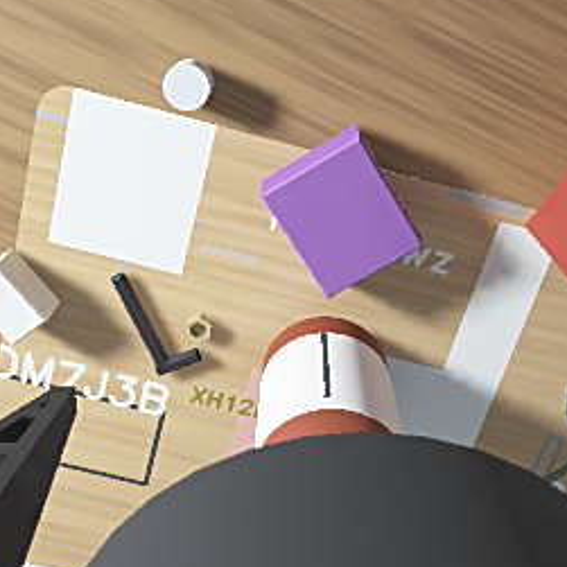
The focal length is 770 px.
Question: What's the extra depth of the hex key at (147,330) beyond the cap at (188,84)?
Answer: 4.7cm

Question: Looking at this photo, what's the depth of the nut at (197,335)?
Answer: 31.0cm

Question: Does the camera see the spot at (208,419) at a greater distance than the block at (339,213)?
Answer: yep

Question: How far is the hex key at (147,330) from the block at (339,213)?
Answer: 9.4cm

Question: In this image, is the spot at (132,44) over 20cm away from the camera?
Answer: yep

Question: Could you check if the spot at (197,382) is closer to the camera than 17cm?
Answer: nope

